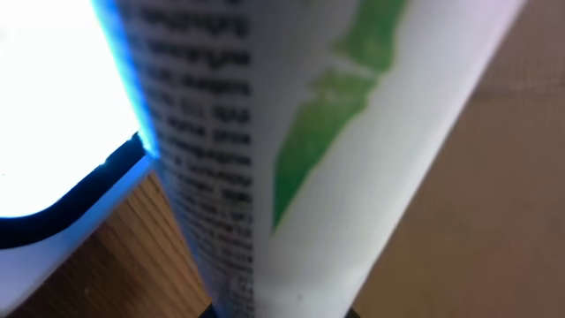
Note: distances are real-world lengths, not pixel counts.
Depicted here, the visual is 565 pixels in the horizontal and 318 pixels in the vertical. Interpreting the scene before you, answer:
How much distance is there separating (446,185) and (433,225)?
0.037 metres

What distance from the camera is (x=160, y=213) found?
0.621ft

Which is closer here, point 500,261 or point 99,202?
point 99,202

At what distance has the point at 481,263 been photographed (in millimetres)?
215

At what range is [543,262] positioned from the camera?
202 millimetres

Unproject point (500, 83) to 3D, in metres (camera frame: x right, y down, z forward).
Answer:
(0.117, -0.039, 0.150)

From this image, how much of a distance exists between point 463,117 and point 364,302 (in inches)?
7.57

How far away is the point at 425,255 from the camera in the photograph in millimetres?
224

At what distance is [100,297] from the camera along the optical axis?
145 mm

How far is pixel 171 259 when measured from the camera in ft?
0.639

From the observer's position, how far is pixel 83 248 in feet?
0.454

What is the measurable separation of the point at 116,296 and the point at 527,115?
0.245 meters

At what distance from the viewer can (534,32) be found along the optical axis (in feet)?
0.446

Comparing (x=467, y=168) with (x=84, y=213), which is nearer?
(x=84, y=213)

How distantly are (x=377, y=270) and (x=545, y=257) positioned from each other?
0.115 metres

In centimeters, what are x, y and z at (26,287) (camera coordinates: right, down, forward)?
(-5.8, 3.0, 6.5)

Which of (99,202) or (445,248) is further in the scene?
(445,248)
